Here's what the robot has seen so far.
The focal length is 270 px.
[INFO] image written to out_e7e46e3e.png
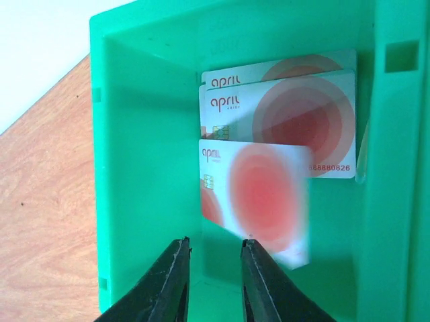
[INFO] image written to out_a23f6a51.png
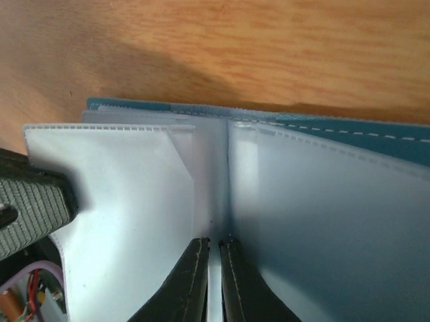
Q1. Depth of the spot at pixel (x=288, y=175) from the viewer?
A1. around 2.9 in

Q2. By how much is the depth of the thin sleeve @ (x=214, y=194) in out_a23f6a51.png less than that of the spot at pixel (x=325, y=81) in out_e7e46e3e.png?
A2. 1.8 in

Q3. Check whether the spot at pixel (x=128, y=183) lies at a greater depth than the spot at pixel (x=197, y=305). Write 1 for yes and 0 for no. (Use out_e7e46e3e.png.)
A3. 0

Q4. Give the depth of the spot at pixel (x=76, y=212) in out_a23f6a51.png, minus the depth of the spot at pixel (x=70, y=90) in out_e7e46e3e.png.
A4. -6.5 in

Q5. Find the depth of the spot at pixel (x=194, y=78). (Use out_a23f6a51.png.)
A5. around 3.5 in

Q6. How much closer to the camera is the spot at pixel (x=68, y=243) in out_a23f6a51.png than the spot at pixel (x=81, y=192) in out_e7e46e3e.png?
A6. 5.4 in

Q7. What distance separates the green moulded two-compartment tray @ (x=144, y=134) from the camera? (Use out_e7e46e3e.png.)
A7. around 5.4 in

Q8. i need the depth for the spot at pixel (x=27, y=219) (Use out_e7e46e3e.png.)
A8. around 12.6 in

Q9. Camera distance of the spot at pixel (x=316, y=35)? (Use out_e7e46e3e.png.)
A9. around 4.7 in

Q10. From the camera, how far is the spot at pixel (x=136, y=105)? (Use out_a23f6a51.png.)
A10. around 4.5 in

